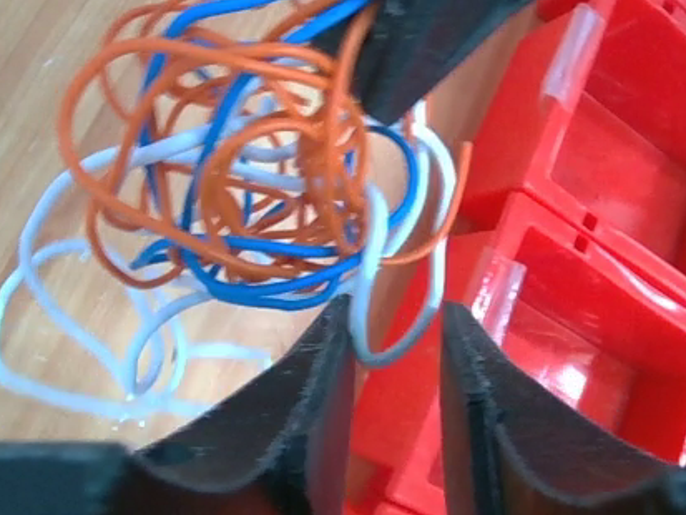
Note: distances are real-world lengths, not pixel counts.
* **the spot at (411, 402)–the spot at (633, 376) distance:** 17.4 cm.
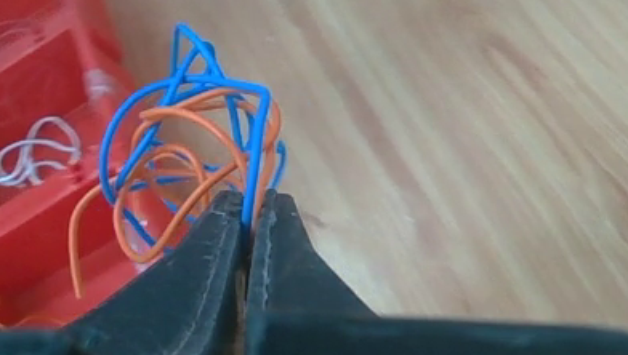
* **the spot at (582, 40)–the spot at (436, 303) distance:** 18.3 cm.
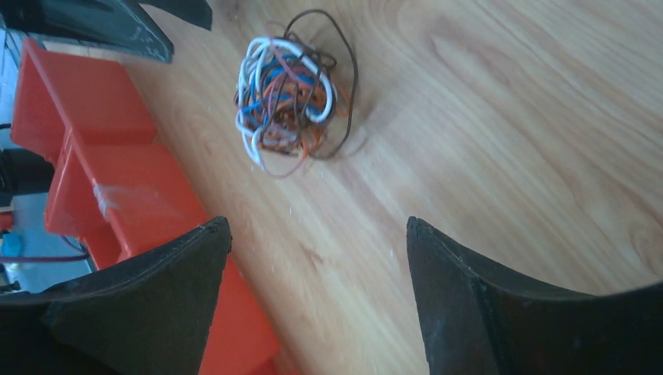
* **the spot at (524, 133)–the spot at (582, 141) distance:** 2.3 cm.
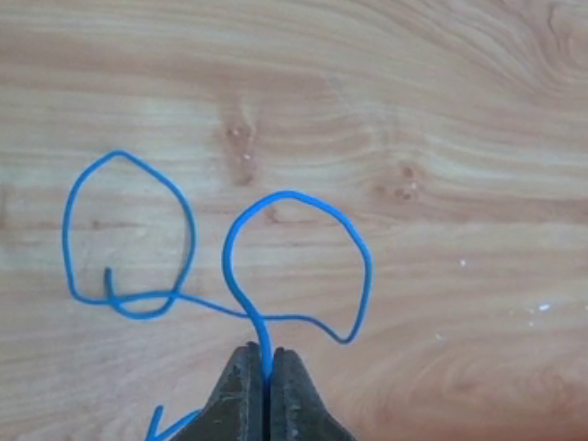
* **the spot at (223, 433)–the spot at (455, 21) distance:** 31.1 cm.
